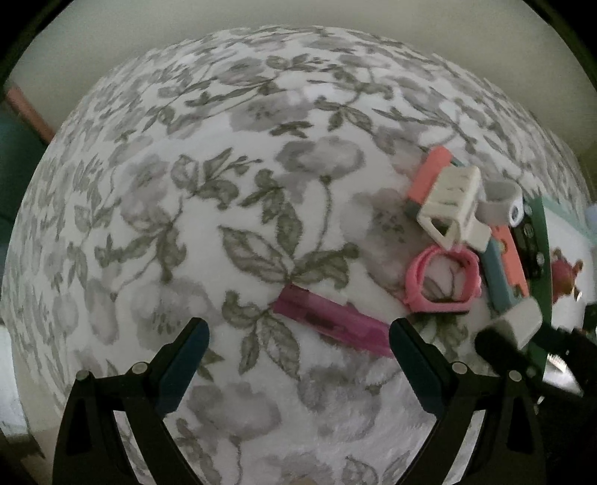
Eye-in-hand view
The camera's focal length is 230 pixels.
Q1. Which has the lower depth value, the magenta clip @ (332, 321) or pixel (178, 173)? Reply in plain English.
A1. Between the magenta clip @ (332, 321) and pixel (178, 173), the one more in the foreground is the magenta clip @ (332, 321).

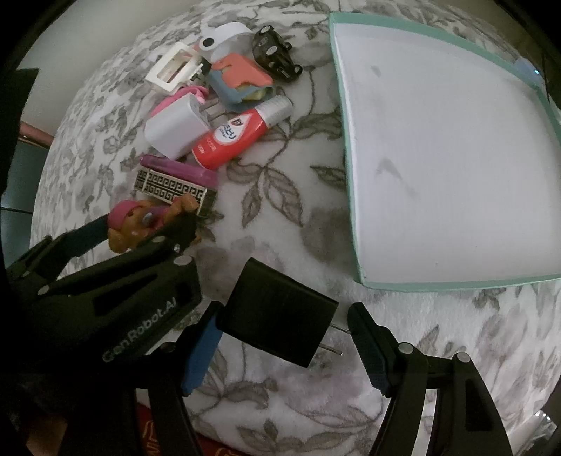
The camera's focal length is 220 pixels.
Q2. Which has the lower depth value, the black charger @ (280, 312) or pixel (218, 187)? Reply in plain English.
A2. Between the black charger @ (280, 312) and pixel (218, 187), the one more in the foreground is the black charger @ (280, 312).

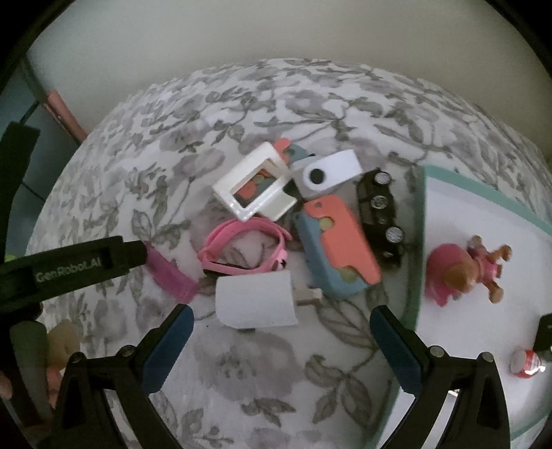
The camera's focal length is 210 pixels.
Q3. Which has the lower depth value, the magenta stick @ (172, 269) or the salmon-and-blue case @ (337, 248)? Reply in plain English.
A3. Between the magenta stick @ (172, 269) and the salmon-and-blue case @ (337, 248), the one more in the foreground is the salmon-and-blue case.

